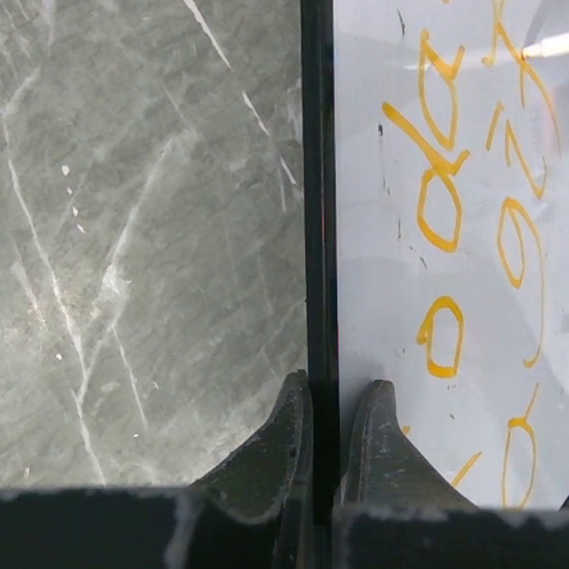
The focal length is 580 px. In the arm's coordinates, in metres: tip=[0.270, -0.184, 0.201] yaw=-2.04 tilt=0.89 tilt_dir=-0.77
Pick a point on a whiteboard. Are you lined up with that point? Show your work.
Whiteboard: pixel (464, 120)
Going straight down, the gripper lands at: (245, 335)
Error right in the image ~ 0.043 m
Error up in the image ~ 0.079 m
Image right, in the arm's axes = (cos(yaw), sin(yaw)) = (cos(-2.04), sin(-2.04)) = (-0.452, -0.892)
Image up, in the arm's axes = (-sin(yaw), cos(yaw)) = (0.892, -0.452)
Move = error right * image right + error up * image up = 0.043 * (-0.452, -0.892) + 0.079 * (0.892, -0.452) = (0.051, -0.074) m
Goal = tip + move = (0.270, -0.184) + (0.051, -0.074) = (0.321, -0.258) m
Distance to move = sqrt(0.051**2 + (-0.074)**2) = 0.090 m
Lined up (within 0.02 m)? 0.090 >= 0.02, so no
